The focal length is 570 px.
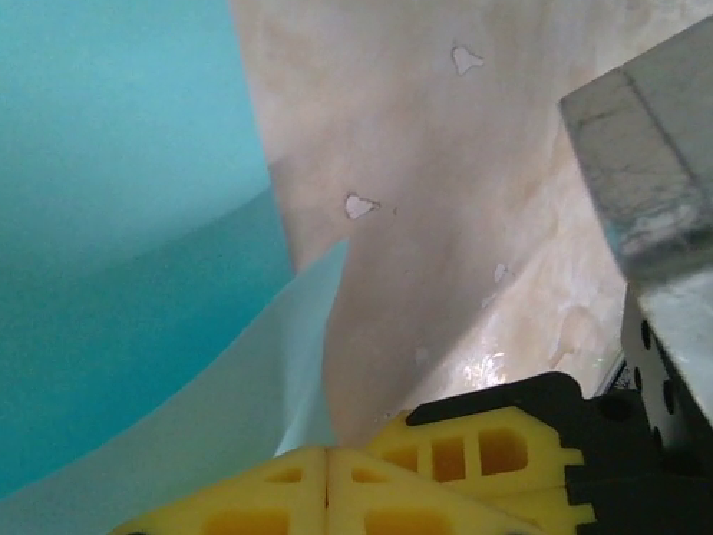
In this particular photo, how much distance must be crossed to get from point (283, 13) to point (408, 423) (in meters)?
0.090

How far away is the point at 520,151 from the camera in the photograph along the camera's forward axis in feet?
0.598

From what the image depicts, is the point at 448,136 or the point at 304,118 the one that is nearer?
the point at 304,118

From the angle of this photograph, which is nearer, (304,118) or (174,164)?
(174,164)

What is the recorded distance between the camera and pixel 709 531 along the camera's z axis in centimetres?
8.8

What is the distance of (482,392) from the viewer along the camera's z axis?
12.6 centimetres

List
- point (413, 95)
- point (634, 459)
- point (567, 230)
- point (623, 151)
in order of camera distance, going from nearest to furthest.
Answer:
point (623, 151) → point (634, 459) → point (413, 95) → point (567, 230)

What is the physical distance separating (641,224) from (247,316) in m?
0.068

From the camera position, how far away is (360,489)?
0.075m

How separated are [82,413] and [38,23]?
53 mm

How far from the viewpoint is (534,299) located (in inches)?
8.66

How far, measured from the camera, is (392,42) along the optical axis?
0.120m

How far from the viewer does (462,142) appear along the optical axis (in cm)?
15.3

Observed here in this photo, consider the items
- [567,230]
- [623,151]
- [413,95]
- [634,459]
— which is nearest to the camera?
[623,151]

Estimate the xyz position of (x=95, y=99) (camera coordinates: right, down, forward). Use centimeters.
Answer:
(-3.5, -2.2, 7.3)

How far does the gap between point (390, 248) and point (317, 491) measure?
7.2cm

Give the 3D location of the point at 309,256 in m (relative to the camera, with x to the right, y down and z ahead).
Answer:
(-0.010, -0.002, 0.113)

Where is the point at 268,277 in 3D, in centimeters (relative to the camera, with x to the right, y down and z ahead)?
(-1.6, 0.2, 10.5)

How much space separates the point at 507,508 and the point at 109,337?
0.075 metres

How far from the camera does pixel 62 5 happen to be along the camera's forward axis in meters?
0.067

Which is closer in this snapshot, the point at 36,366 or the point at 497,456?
the point at 36,366

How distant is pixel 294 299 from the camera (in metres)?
0.112
